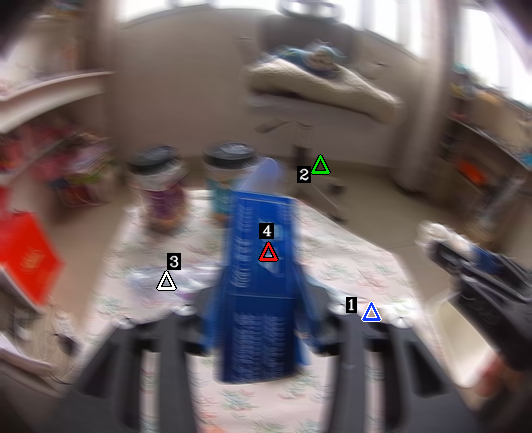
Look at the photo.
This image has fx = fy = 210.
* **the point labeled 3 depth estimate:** 0.31 m
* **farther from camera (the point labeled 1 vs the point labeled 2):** The point labeled 2
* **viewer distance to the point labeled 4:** 0.11 m
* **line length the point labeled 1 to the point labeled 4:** 0.26 m
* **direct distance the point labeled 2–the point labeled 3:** 1.29 m
